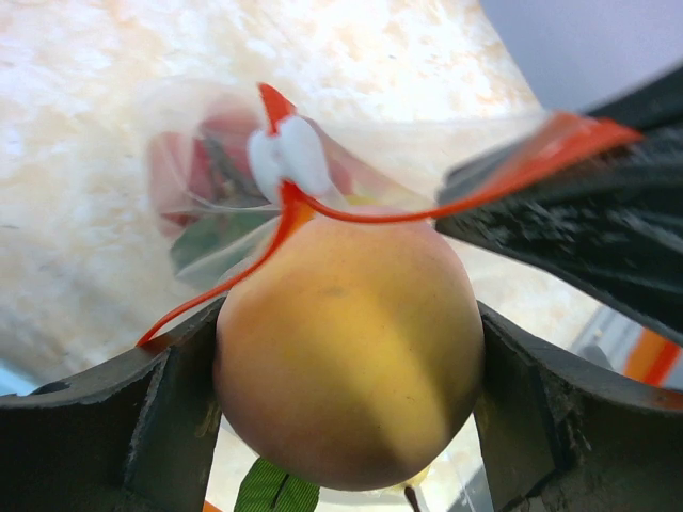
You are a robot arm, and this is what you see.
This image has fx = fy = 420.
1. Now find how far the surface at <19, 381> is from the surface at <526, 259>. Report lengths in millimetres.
286 mm or so.
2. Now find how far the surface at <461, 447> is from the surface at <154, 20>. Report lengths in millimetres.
431 mm or so.
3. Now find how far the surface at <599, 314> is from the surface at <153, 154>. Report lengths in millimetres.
485 mm or so.
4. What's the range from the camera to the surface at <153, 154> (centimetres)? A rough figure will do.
Around 30 cm.
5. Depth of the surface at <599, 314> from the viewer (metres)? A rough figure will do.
The depth is 0.47 m.
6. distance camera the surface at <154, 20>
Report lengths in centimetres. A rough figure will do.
Estimated at 32 cm.
